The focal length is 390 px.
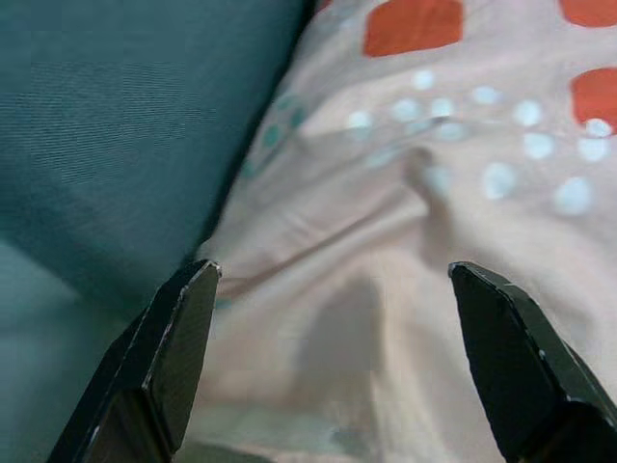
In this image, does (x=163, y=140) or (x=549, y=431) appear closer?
(x=549, y=431)

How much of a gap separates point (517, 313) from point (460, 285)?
2.7cm

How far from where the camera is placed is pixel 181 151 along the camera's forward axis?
231 millimetres

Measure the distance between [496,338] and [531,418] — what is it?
0.059 ft

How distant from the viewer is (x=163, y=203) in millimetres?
229

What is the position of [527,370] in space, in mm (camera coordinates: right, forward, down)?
(41, 74, 27)

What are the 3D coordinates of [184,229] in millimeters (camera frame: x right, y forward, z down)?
(-77, 236, -1)

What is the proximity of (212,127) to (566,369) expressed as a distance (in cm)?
22.2

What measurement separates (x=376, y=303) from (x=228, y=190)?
14.7 centimetres

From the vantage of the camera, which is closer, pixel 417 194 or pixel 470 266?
pixel 470 266

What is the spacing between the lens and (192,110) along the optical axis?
0.231m

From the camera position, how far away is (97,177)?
190 mm

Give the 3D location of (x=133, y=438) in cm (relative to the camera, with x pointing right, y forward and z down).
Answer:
(-3.1, 6.8, 3.6)

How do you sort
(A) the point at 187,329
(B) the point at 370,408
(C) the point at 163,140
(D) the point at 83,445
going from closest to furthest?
(D) the point at 83,445
(A) the point at 187,329
(B) the point at 370,408
(C) the point at 163,140

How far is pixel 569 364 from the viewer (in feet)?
0.233

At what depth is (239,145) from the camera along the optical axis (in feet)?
0.859

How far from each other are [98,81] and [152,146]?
1.78 inches

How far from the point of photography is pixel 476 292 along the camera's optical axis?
9.8 centimetres

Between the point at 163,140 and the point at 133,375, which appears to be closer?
the point at 133,375

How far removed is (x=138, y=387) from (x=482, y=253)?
12.3 cm

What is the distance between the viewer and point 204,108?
0.239m

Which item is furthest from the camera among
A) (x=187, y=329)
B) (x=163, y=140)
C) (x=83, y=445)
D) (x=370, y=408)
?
(x=163, y=140)

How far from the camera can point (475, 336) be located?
9.5 cm
